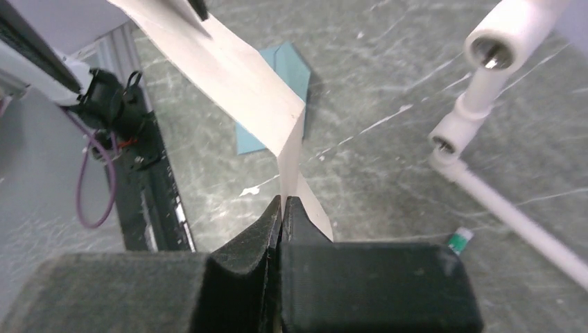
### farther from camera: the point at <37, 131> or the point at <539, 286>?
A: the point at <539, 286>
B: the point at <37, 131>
B: the point at <37, 131>

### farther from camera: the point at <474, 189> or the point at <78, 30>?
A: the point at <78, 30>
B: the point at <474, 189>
A: the point at <78, 30>

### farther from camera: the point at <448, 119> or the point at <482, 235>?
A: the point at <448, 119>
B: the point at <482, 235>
B: the point at <482, 235>

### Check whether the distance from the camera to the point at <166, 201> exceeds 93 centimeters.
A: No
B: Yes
A: No

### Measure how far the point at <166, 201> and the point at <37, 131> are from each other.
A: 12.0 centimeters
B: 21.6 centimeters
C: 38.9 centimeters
C: 38.9 centimeters

